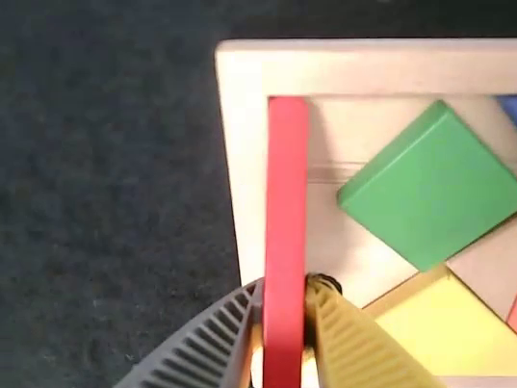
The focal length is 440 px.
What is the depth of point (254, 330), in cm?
11.2
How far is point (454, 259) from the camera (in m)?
0.12
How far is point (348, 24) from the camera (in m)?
0.10
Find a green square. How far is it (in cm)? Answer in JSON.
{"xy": [435, 190], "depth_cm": 10.7}
